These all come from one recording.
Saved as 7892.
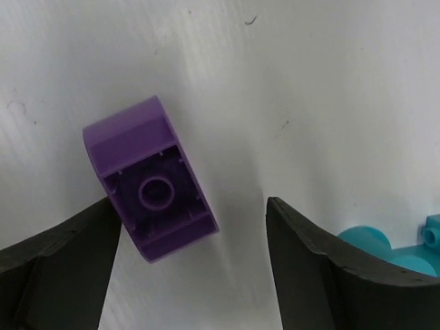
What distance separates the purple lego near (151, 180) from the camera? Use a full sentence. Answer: From the lens, the purple lego near (151, 180) is about 129 millimeters away.
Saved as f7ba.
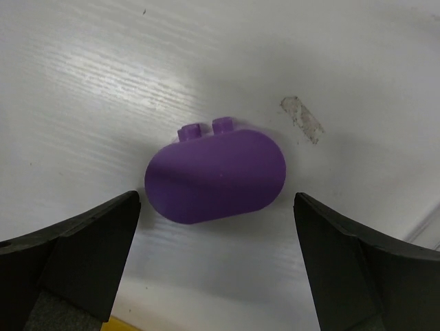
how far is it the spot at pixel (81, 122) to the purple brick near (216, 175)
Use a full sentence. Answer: From the spot at pixel (81, 122) to the purple brick near (216, 175) it is 81 millimeters.
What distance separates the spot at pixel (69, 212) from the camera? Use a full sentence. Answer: The z-distance from the camera to the spot at pixel (69, 212) is 152 millimeters.
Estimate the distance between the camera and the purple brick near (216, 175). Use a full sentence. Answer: The purple brick near (216, 175) sits 117 millimeters from the camera.
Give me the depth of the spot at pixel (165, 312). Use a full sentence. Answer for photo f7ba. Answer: From the look of it, the spot at pixel (165, 312) is 170 millimeters from the camera.
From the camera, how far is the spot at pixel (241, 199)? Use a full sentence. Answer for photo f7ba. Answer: The spot at pixel (241, 199) sits 120 millimeters from the camera.
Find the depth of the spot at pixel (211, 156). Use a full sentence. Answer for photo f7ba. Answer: The spot at pixel (211, 156) has a depth from the camera of 116 millimeters.
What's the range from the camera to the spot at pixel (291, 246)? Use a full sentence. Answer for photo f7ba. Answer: The distance from the camera to the spot at pixel (291, 246) is 163 millimeters.
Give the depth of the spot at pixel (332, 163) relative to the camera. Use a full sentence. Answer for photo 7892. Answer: The z-distance from the camera to the spot at pixel (332, 163) is 166 millimeters.
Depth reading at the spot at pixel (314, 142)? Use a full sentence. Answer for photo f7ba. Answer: The spot at pixel (314, 142) has a depth from the camera of 149 millimeters.
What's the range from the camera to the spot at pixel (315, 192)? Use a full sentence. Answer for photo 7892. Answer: The estimated depth of the spot at pixel (315, 192) from the camera is 168 millimeters.
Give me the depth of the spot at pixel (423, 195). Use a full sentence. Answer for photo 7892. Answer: The picture puts the spot at pixel (423, 195) at a depth of 181 millimeters.
